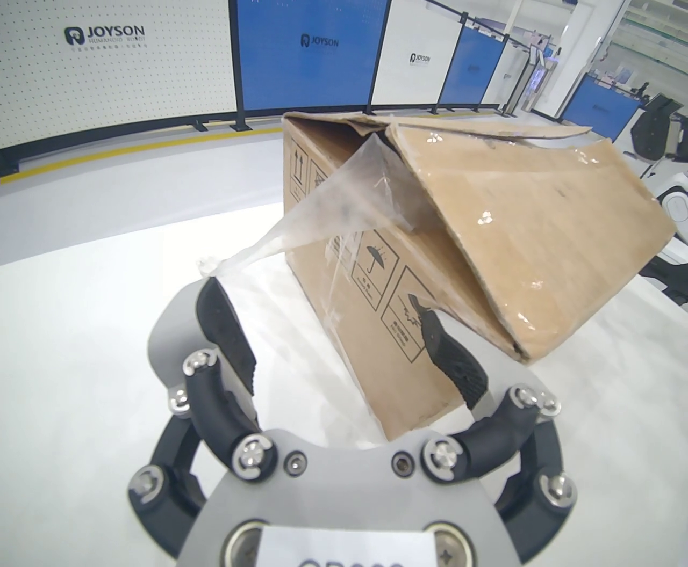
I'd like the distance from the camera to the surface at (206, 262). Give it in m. 0.293 metres.
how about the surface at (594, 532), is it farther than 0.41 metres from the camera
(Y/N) N.
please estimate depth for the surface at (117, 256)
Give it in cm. 28.0 centimetres.
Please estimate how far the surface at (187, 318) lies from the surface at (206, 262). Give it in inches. 9.5 inches.
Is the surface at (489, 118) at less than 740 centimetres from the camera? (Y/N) Y.
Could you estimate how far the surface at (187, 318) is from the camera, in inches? 3.3 inches.
